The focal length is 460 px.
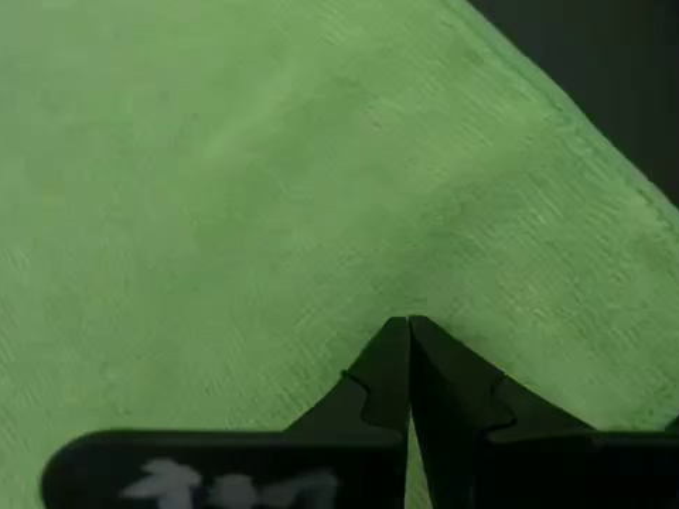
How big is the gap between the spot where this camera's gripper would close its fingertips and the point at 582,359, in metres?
0.04

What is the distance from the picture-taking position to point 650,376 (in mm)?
98

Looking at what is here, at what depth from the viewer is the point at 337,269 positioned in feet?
0.38

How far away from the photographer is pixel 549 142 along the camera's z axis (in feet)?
0.37

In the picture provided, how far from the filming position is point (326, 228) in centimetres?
12.0

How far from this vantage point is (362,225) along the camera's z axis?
0.12 metres

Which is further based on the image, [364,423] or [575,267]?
[575,267]

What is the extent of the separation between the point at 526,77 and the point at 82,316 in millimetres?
136

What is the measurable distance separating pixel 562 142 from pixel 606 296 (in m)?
0.04

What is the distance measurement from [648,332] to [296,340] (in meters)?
0.08

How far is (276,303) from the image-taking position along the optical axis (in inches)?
4.67

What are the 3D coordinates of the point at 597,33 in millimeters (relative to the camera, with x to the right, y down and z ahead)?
(67, -58, 116)

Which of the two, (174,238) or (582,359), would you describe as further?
(174,238)

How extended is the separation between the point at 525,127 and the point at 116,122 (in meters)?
0.12

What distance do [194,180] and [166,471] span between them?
4.13 inches

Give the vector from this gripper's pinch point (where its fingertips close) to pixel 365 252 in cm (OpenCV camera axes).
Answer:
(-0.9, -2.0, 0.8)

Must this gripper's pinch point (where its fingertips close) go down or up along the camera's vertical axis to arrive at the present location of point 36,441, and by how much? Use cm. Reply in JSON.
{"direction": "down", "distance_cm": 3.1}

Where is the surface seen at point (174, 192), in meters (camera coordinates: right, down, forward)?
(-0.046, -0.017, 0.130)

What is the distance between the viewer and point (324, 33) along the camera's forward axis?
0.431 ft

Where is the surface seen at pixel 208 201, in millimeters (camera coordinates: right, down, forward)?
(-36, -15, 128)

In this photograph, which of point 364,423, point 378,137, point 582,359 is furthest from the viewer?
point 378,137

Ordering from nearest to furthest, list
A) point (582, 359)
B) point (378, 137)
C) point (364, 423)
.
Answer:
point (364, 423) < point (582, 359) < point (378, 137)

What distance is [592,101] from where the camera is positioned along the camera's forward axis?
11.3 centimetres

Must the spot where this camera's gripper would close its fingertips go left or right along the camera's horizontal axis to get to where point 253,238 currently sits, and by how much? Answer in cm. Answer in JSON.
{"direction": "left", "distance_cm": 3.8}

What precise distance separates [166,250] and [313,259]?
42 mm

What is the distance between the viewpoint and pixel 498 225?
0.11 meters
